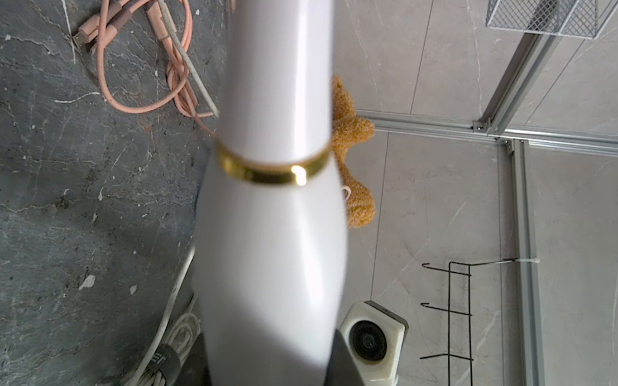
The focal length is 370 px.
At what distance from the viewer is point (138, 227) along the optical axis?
27.1cm

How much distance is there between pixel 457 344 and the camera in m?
0.81

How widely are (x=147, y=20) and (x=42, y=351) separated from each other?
7.92 inches

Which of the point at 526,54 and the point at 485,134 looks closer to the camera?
the point at 526,54

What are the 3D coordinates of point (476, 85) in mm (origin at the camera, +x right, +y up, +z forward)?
(352, 220, 824)

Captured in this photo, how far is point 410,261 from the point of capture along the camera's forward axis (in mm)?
876

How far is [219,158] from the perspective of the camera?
5.0cm

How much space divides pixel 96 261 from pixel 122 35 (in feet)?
0.45

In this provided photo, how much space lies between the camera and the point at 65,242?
0.21 metres

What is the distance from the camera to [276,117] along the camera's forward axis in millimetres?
45

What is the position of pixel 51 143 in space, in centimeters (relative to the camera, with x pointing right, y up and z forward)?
(-13.7, 2.4, 18.3)

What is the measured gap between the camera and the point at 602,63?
2.300 ft

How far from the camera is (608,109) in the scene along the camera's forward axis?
2.660ft

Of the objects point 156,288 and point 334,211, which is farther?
point 156,288

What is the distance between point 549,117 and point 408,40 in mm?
372

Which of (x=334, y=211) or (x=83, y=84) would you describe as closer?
(x=334, y=211)

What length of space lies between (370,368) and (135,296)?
0.17 meters

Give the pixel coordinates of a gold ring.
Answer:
[275,173]
